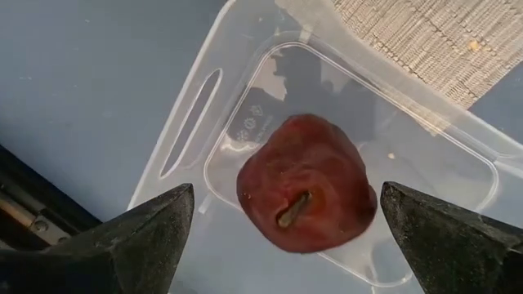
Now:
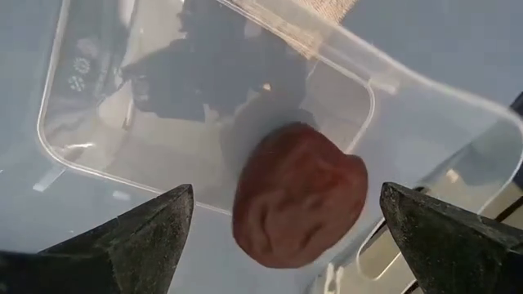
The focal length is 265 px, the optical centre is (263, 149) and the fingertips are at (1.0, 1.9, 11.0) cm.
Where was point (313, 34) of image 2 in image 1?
[441, 116]
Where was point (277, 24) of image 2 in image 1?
[409, 104]
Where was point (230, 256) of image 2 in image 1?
out of view
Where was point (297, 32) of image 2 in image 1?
[426, 112]
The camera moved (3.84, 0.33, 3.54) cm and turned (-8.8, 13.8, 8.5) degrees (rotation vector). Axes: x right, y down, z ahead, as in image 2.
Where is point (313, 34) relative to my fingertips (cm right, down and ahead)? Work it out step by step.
Same point in image 1: (441, 116)
Lens distortion: small
With the camera's turn undone = (441, 116) rotated by (8.8, -13.8, -8.5) degrees = (356, 60)
Parallax in x = 356 - 313 = 43 px
Pixels from centre = 356 - 263 = 93 px
Depth = (focal length × move right - pixels from centre × move ahead) / parallax = (265 × 3.84 - 93 × 3.54) / 43 = (1017.6 - 329.22) / 43 = 688.38 / 43 = 16.0 cm
Right of the camera = (x - centre x) × depth / focal length = (313 - 263) × 16.0 / 265 = 3.0 cm
Down from the camera = (y - centre y) × depth / focal length = (34 - 149) × 16.0 / 265 = -6.9 cm
Offset = (right, down, depth) - fingertips = (3.0, -6.9, 16.0) - (1.0, 1.9, 11.0) = (2.0, -8.8, 5.0) cm
Between the fingers? no
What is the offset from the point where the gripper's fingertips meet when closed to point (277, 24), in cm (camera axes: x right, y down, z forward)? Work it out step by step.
Same point in image 1: (409, 104)
Lens distortion: small
With the camera's turn undone = (409, 104) rotated by (8.8, -13.8, -8.5) degrees = (328, 51)
Parallax in x = 328 - 277 = 51 px
Pixels from centre = 328 - 263 = 65 px
Depth = (focal length × move right - pixels from centre × move ahead) / parallax = (265 × 3.84 - 65 × 3.54) / 51 = (1017.6 - 230.1) / 51 = 787.5 / 51 = 15.4 cm
Right of the camera = (x - centre x) × depth / focal length = (277 - 263) × 15.4 / 265 = 0.8 cm
Down from the camera = (y - centre y) × depth / focal length = (24 - 149) × 15.4 / 265 = -7.3 cm
Offset = (right, down, depth) - fingertips = (0.8, -7.3, 15.4) - (1.0, 1.9, 11.0) = (-0.2, -9.2, 4.4) cm
Between the fingers? no
